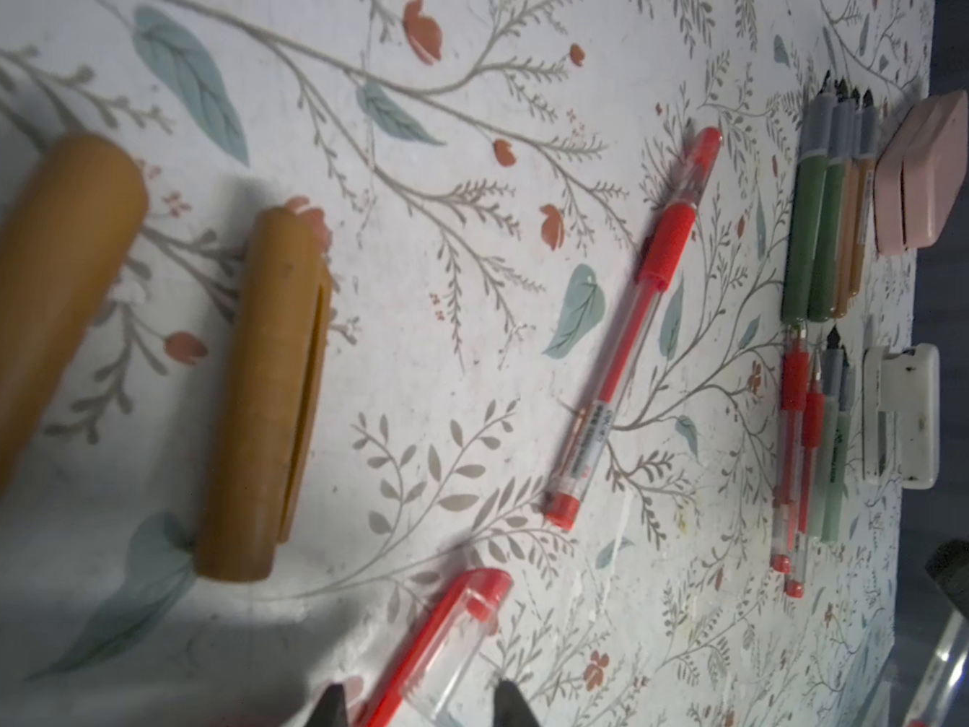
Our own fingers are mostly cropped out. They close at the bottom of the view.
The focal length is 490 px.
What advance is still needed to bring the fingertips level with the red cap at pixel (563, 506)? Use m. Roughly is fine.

0.05 m

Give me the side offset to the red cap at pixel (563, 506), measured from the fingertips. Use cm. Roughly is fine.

right 4 cm

